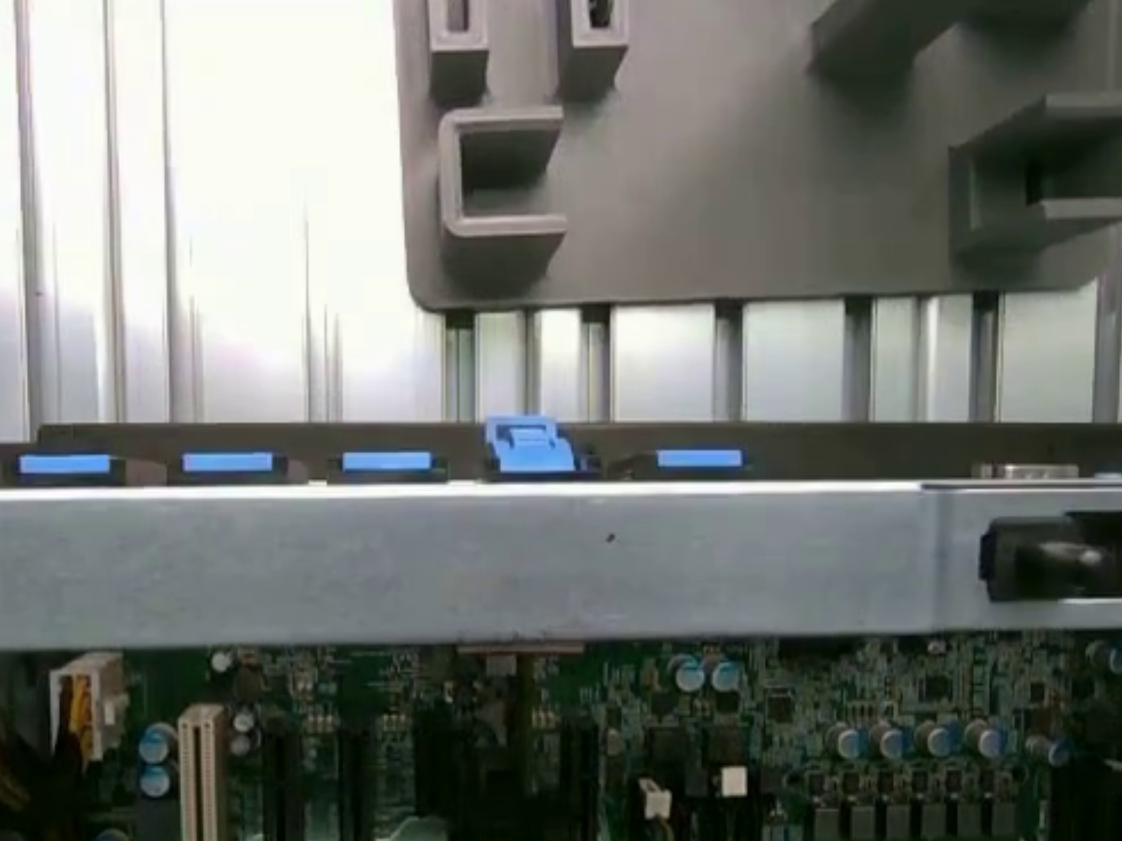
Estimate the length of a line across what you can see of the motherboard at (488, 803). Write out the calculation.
Actual size ≈ 27.4 cm
Edges: (87, 812), (1047, 791)
Apparent size = √((1047 - 87)² + (812 - 791)²) = 960 px
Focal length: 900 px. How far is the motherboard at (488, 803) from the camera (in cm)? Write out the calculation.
Depth = focal length · actual size / apparent size = 900 · 27.4 / 960 = 25.7 cm
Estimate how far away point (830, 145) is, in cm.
25.8
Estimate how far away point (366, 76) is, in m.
0.256
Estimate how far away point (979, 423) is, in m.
0.258
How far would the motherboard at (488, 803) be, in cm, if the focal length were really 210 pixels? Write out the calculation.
Depth = focal length · actual size / apparent size = 210 · 27.4 / 960 = 6.0 cm
